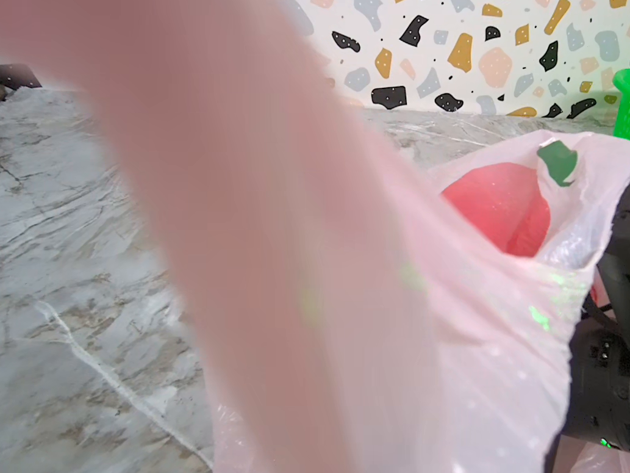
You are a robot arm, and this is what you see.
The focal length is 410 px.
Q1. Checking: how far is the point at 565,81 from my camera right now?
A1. 61.9 cm.

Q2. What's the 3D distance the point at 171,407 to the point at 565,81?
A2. 70.0 cm.

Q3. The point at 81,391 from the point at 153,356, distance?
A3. 4.4 cm.

